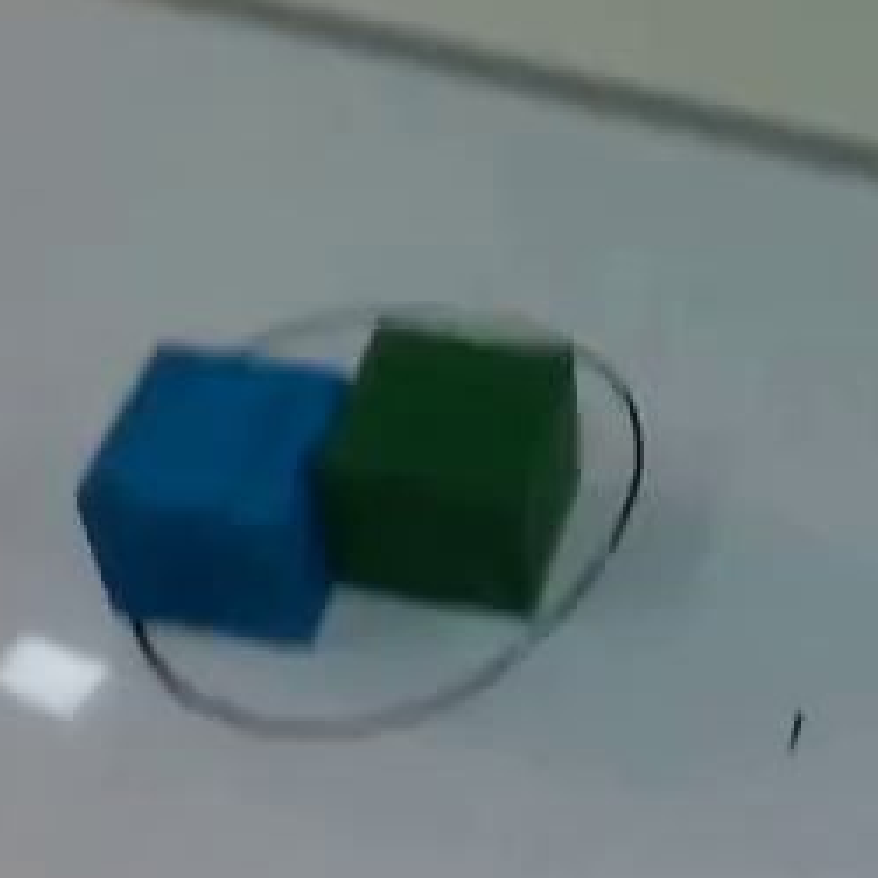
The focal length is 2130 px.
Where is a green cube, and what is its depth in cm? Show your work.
Position in the image: (445, 466)
Endpoints: (429, 600), (468, 340)
Span in the image = √((468 - 429)² + (600 - 340)²) = 263 px
True span ≈ 6.3 cm
Depth = focal length × true span / span in the image = 2130 × 6.3 / 263 = 51.0 cm
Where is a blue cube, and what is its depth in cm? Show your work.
Position in the image: (197, 505)
Endpoints: (194, 623), (227, 355)
Span in the image = √((227 - 194)² + (623 - 355)²) = 270 px
True span ≈ 6.3 cm
Depth = focal length × true span / span in the image = 2130 × 6.3 / 270 = 49.7 cm
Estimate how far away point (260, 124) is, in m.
0.650
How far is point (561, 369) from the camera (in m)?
0.501
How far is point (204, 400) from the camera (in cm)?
48.8
